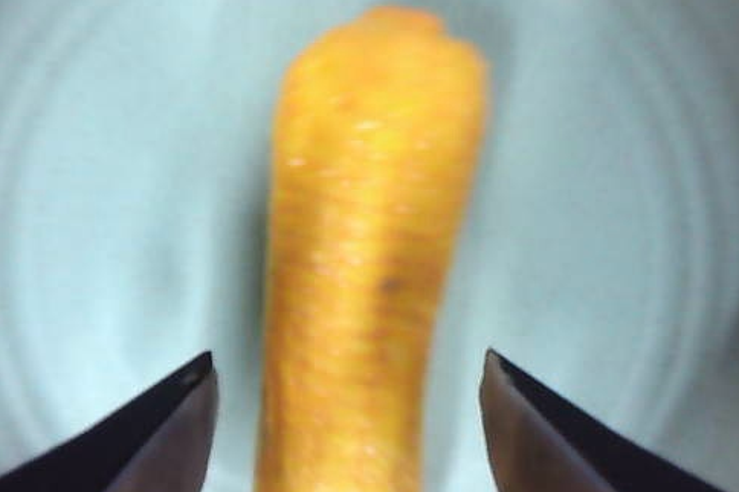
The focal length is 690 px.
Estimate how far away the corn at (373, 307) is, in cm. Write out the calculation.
True span: about 3.1 cm
Edge pixels: (266, 302), (437, 311)
Apparent span = sqrt((437 - 266)^2 + (311 - 302)^2) = 171 px
Distance = focal length * true span / apparent span = 690 * 3.1 / 171 = 12.5 cm
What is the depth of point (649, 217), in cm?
15.3
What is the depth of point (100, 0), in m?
0.143
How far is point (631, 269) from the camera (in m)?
0.154
